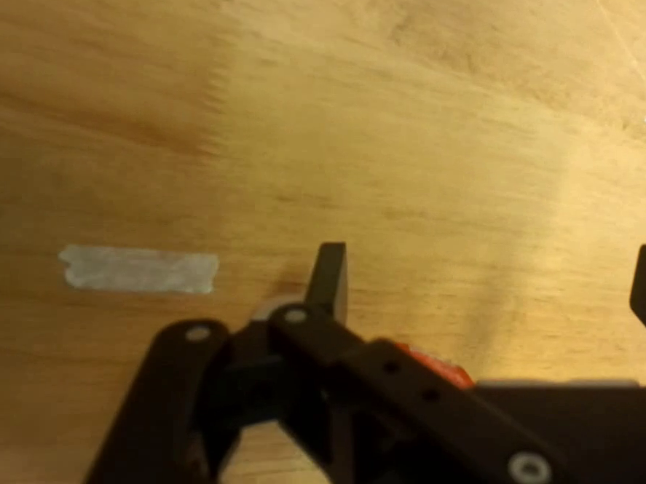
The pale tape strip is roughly 13 mm across.
